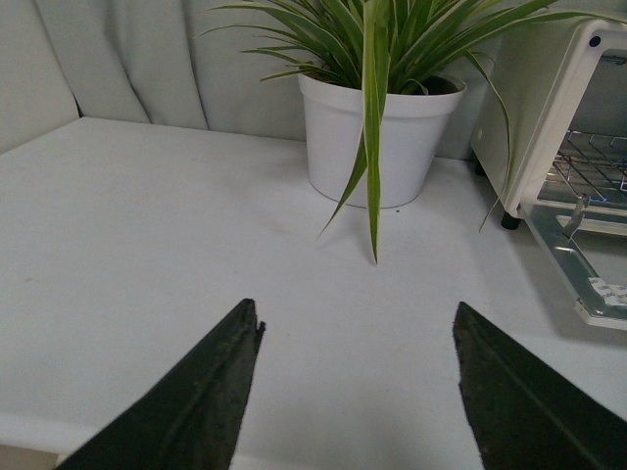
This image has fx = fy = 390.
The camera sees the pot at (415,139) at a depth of fifteen inches.
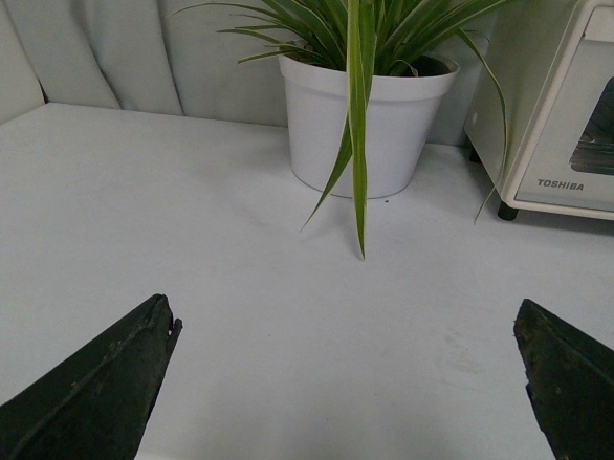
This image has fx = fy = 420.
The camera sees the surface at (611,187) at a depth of fifteen inches.
